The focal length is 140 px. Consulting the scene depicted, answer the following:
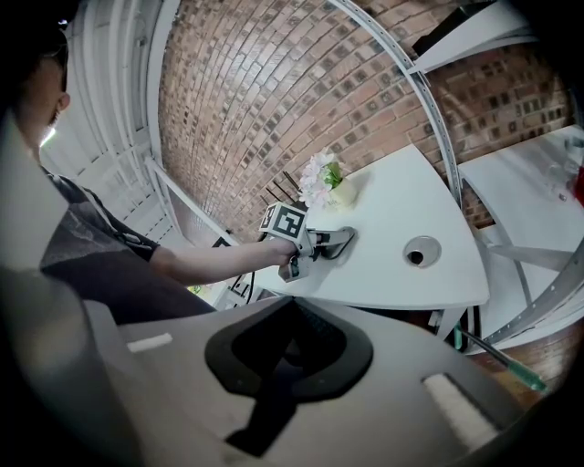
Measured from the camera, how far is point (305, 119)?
1.779 ft

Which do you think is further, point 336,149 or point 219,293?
point 219,293

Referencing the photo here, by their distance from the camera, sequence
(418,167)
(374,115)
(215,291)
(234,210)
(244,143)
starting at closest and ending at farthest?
(418,167) < (374,115) < (244,143) < (215,291) < (234,210)

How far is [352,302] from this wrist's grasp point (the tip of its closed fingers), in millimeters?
179

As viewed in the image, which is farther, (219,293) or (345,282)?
(219,293)

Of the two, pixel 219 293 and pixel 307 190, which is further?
pixel 219 293

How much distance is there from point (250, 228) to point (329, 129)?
135.1 cm

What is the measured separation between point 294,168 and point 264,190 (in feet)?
1.13

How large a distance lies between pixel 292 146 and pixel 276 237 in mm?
606

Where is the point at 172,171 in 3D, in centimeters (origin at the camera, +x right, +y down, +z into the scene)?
(-172.2, -81.8, 146.0)

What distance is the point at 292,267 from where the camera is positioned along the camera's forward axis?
29.3 cm

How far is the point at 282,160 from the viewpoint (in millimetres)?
766

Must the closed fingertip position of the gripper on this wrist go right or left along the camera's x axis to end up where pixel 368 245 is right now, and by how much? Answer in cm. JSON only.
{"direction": "right", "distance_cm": 16.8}

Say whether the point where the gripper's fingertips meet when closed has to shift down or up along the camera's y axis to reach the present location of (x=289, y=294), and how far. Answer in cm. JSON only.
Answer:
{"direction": "down", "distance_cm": 13.1}

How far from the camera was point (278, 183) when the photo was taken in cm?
90.8

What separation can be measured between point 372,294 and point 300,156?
2.343 feet

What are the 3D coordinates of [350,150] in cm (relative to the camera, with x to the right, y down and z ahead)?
(25.7, -36.6, 56.5)

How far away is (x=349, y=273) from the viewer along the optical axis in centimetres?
27.3

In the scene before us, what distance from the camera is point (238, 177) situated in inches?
40.48

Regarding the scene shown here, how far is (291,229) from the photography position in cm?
26.3

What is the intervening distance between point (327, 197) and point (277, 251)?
215 millimetres

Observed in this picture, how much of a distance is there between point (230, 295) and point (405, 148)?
1.29m

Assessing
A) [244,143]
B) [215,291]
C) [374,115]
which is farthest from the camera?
[215,291]

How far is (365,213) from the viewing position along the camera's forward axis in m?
0.36

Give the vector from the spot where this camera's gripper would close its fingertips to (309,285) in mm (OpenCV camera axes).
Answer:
(43, 89, 227)

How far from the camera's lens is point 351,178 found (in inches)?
23.75

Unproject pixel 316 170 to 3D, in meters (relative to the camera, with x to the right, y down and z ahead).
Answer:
(0.061, -0.178, 0.390)
